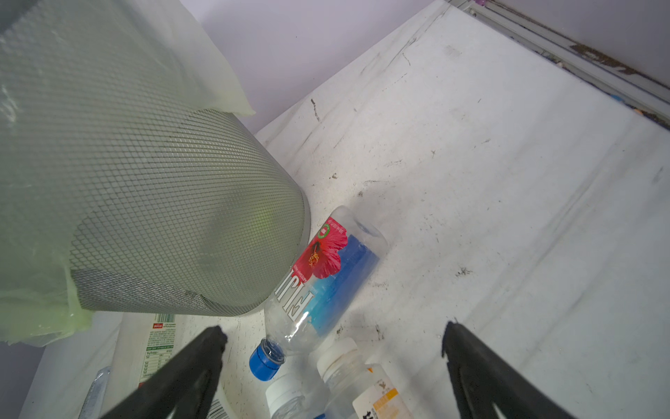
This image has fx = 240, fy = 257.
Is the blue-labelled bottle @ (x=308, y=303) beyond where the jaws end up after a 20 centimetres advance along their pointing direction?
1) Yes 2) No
2)
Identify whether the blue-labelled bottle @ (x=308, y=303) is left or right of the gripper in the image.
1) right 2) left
2)
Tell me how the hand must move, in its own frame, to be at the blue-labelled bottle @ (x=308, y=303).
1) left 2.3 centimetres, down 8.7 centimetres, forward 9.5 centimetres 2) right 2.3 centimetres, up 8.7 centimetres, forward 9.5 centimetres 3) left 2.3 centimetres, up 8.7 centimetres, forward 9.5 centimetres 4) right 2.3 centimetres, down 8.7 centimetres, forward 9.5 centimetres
1)
